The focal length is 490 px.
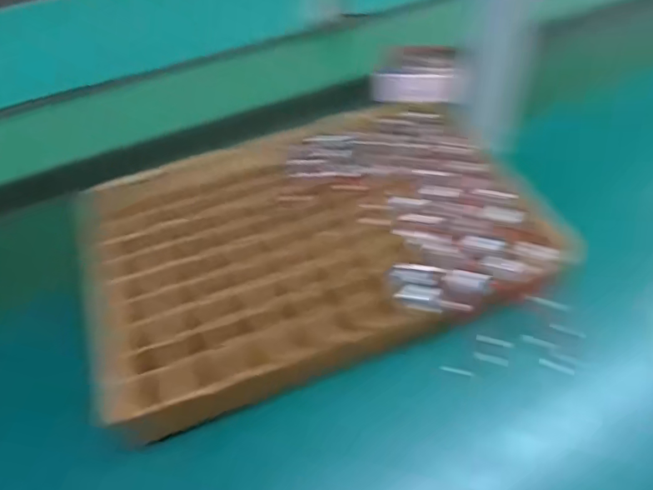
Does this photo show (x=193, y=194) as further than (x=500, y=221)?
Yes

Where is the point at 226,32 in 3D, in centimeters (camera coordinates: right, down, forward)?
(-28.4, -61.2, 143.6)

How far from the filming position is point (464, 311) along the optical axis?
0.420 metres

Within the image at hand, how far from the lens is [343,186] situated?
1.722 feet

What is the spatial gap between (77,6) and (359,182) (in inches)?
35.72

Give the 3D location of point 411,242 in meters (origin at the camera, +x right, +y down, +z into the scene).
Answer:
(0.082, -0.002, 0.465)

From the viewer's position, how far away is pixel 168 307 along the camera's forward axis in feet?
1.402

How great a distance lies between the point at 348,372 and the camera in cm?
42.3

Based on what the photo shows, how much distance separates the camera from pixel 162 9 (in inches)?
49.57

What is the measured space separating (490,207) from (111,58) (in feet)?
3.444

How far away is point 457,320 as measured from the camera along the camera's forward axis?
0.420m

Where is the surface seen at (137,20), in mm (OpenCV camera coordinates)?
(-452, -538, 1211)

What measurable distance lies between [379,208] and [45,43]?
90.7 cm

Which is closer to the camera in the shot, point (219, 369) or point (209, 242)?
point (219, 369)

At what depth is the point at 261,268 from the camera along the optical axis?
0.455 meters

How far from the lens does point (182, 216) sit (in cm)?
51.4

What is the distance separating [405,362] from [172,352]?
0.192 meters

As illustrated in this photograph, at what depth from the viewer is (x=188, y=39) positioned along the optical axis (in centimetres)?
135.0

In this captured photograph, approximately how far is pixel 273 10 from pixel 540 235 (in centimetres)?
131.0

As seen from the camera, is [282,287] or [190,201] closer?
[282,287]

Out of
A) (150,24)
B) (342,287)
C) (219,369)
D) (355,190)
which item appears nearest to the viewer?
(219,369)

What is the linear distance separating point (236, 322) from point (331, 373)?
0.092 m

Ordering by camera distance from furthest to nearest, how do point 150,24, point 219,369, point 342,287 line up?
point 150,24 → point 342,287 → point 219,369
